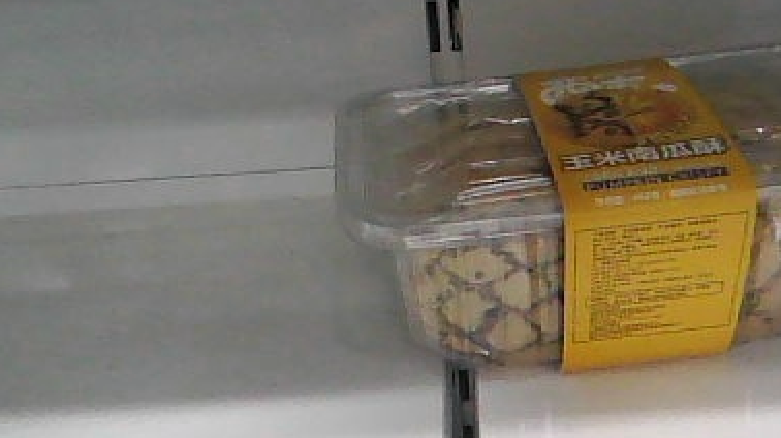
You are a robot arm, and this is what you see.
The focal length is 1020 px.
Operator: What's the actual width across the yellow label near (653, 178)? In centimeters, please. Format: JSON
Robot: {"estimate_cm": 7.2}
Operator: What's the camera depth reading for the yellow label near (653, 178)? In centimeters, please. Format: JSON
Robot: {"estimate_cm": 38.8}
